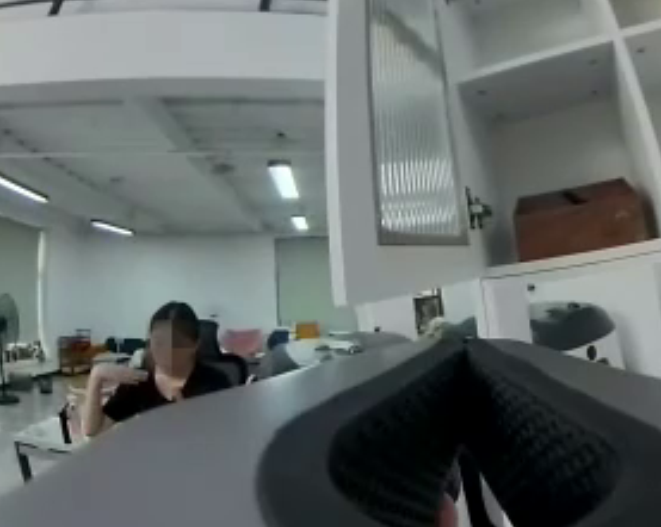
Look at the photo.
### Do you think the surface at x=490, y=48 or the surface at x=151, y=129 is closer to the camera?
surface at x=490, y=48

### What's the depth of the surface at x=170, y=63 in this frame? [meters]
1.86

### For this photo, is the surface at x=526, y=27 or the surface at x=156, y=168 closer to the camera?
surface at x=526, y=27

